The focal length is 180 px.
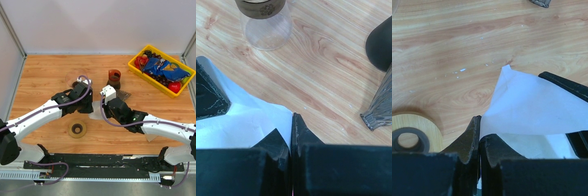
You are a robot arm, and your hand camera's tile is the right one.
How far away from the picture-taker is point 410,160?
0.03 metres

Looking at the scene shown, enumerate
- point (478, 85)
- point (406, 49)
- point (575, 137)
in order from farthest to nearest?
point (478, 85), point (406, 49), point (575, 137)

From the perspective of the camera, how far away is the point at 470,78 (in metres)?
0.27

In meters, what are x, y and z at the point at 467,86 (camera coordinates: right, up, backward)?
(-0.035, 0.019, -0.273)

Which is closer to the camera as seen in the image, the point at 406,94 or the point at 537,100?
the point at 537,100

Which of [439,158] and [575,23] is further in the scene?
[575,23]

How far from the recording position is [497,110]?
12.9cm

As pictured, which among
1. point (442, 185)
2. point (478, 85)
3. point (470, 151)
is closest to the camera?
point (442, 185)

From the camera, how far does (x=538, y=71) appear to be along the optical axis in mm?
310

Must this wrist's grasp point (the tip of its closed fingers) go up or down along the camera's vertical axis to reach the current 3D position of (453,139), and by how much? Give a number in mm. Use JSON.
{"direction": "down", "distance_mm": 49}

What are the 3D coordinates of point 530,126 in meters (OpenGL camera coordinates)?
(0.025, -0.017, -0.110)

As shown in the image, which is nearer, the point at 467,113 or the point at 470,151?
the point at 470,151

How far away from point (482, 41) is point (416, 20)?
3.71 inches

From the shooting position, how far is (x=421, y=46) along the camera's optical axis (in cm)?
23.5

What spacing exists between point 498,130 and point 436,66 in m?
0.17

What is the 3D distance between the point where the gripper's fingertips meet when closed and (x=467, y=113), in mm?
139

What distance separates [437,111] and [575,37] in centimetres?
26.8

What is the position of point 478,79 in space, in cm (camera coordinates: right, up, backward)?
(-1.9, 2.8, -27.6)

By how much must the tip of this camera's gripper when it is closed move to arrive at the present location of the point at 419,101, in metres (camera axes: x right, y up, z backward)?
(-0.094, 0.014, -0.104)

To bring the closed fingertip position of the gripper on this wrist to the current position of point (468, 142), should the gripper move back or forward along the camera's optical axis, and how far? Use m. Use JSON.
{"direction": "back", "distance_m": 0.059}

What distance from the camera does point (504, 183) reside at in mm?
30

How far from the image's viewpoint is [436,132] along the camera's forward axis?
0.25 meters

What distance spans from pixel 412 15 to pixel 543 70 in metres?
0.22

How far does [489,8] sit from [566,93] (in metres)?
0.19

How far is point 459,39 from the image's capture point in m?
0.25

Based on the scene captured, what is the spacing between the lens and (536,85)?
13.8cm

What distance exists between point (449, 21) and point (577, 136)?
0.683 ft
